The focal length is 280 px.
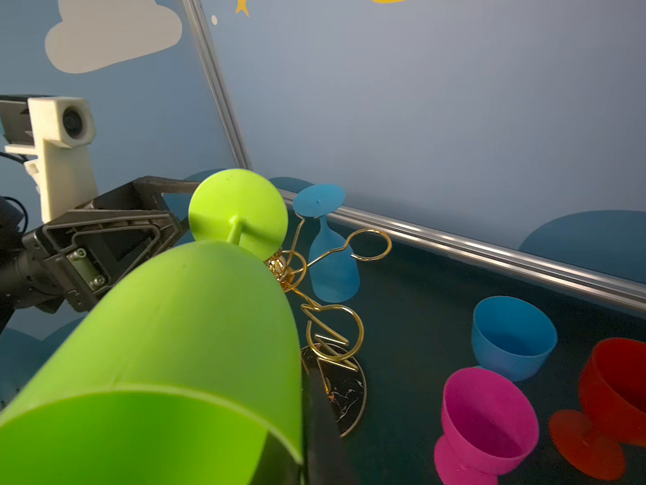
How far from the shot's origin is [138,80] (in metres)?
0.64

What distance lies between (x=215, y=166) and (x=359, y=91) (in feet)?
1.72

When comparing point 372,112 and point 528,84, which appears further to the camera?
point 372,112

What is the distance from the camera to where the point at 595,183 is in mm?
476

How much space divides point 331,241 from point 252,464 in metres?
0.36

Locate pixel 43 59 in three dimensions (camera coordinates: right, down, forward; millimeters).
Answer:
(-561, -341, 497)

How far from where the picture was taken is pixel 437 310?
0.61 metres

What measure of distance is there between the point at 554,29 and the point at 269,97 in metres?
0.57

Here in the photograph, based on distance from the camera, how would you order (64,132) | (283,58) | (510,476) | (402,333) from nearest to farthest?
(64,132)
(510,476)
(402,333)
(283,58)

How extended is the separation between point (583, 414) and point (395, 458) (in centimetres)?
27.2

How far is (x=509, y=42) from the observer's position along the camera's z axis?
42.5cm

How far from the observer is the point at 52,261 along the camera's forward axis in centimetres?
18.7

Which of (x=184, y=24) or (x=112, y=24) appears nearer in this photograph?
(x=112, y=24)

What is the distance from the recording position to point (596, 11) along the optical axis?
0.37 metres

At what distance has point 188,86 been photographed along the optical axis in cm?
74.3

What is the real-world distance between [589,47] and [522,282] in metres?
0.40

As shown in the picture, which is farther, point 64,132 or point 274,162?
point 274,162

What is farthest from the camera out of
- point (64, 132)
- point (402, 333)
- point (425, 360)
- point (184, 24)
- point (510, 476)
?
point (184, 24)

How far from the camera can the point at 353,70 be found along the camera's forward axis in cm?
57.2

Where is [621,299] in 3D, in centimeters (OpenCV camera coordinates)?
(46.4, 8.3, 50.2)

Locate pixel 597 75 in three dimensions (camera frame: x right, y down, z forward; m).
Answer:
(0.361, -0.207, 0.402)

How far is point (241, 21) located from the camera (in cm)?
64.2

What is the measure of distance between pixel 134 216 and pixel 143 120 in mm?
657
